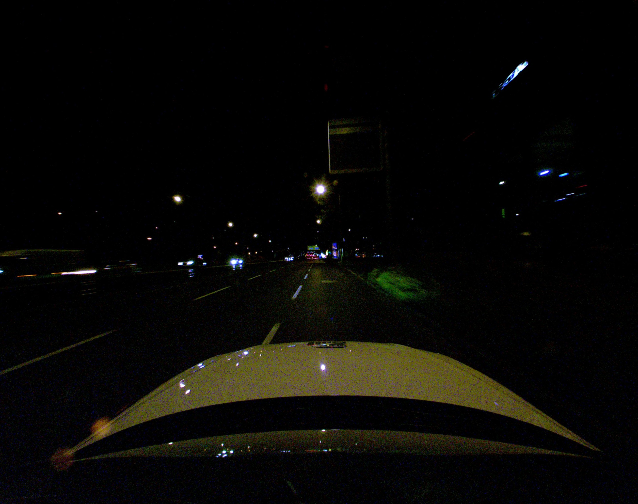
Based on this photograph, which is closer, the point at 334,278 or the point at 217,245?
the point at 334,278

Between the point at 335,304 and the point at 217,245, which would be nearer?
the point at 335,304

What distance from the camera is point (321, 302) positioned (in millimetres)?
7191

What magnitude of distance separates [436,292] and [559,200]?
13681mm

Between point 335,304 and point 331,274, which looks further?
point 331,274

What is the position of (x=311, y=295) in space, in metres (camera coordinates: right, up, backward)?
(-0.43, -1.55, -8.33)

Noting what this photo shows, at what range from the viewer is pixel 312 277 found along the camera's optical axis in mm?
14606

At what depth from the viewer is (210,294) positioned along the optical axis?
8635 mm

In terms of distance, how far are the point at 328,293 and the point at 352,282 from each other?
3.39 metres

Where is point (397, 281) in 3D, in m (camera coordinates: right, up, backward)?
(2.61, -1.06, -8.45)

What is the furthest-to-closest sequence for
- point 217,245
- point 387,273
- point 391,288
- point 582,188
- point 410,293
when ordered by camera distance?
point 217,245
point 582,188
point 387,273
point 391,288
point 410,293

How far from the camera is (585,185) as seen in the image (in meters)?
12.1

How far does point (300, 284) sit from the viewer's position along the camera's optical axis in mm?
11142

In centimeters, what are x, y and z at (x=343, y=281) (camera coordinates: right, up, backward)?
(100, -156, -1200)

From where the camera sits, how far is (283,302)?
7.18 metres

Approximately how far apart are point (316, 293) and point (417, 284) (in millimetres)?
3545

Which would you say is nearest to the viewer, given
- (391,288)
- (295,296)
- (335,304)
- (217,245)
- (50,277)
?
(335,304)

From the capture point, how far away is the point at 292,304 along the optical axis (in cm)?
703

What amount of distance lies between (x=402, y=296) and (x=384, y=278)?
2.50 metres

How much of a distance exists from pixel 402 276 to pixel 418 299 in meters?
2.39

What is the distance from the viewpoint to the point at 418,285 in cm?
720

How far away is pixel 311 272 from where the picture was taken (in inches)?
715

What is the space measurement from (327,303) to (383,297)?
203 centimetres
